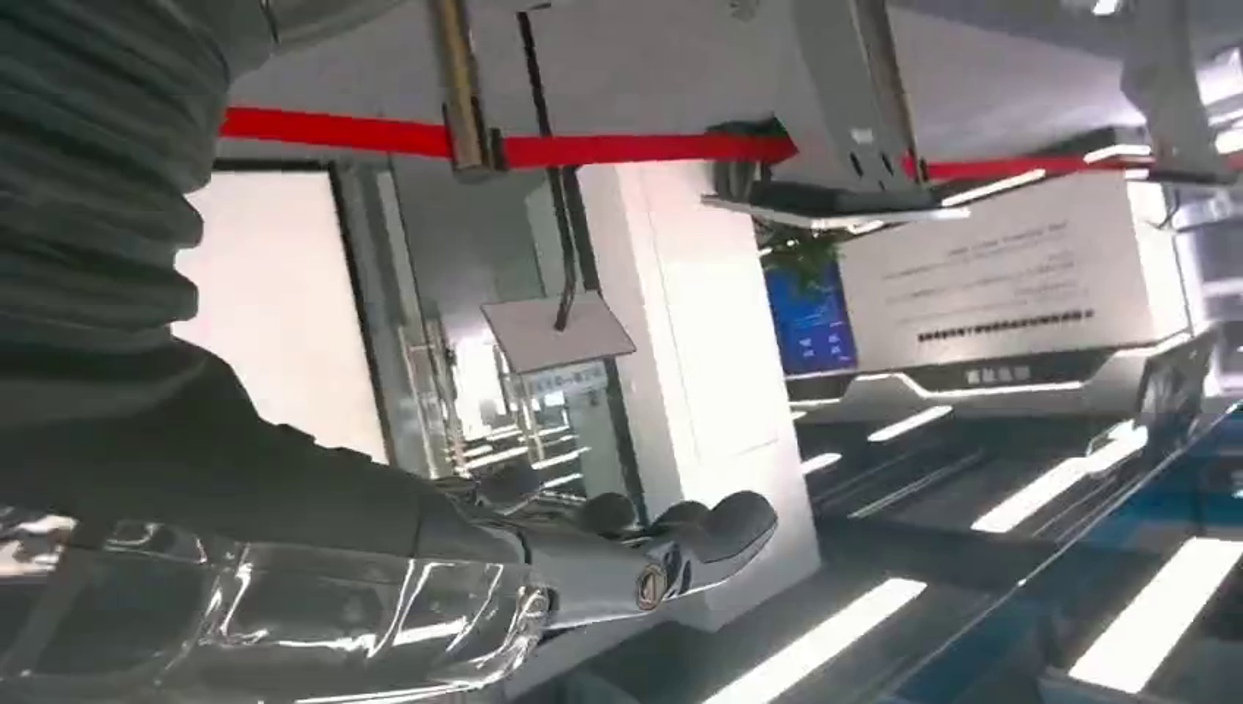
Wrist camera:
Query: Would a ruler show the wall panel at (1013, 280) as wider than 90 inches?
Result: no
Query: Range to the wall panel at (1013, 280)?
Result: Maybe 671.9 centimetres.
